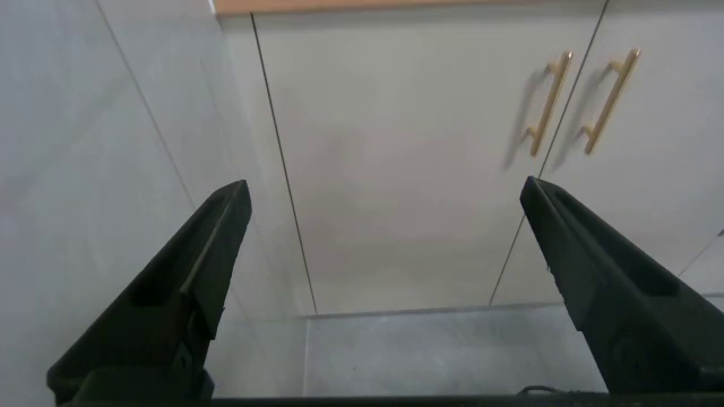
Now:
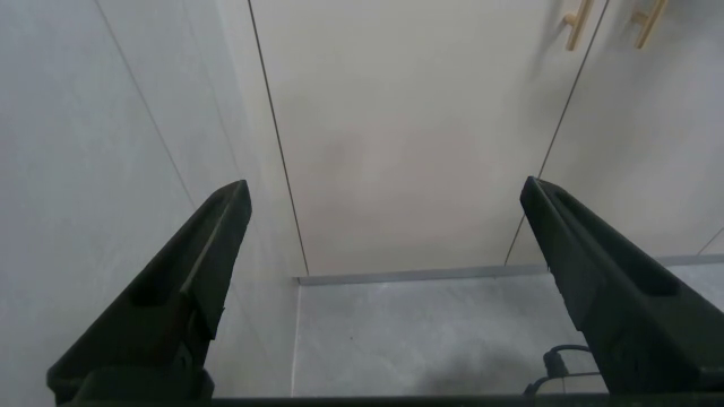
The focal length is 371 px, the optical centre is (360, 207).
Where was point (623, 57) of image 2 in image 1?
[580, 154]
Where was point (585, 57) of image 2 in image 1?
[548, 154]
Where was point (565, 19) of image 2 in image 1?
[528, 130]
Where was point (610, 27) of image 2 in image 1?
[567, 134]
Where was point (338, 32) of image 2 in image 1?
[345, 144]
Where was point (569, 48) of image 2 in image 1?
[532, 153]
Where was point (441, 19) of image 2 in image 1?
[428, 133]
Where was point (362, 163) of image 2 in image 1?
[364, 232]
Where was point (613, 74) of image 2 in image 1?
[573, 165]
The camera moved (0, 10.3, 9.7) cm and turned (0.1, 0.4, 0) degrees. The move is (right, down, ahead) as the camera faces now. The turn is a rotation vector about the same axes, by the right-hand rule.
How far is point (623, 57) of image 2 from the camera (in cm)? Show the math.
Same point in image 1: (580, 154)
Lens distortion: small
Corrected for the turn = (580, 154) rotated by (-0.1, -0.4, 0) degrees = (576, 155)
Disparity in y = 155 - 57 = 98 px
Pixels from centre = 155 - 207 = -52 px
Depth = (focal length * move down - pixels from centre * move ahead) / disparity = (371 * 10.3 - (-52) * 9.7) / 98 = (3821.3 - (-504.4)) / 98 = 4325.7 / 98 = 44.1 cm
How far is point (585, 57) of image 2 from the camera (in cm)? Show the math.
Same point in image 1: (548, 154)
Lens distortion: small
Corrected for the turn = (548, 154) rotated by (-0.1, -0.4, 0) degrees = (545, 155)
Disparity in y = 155 - 57 = 98 px
Pixels from centre = 155 - 207 = -52 px
Depth = (focal length * move down - pixels from centre * move ahead) / disparity = (371 * 10.3 - (-52) * 9.7) / 98 = (3821.3 - (-504.4)) / 98 = 4325.7 / 98 = 44.1 cm
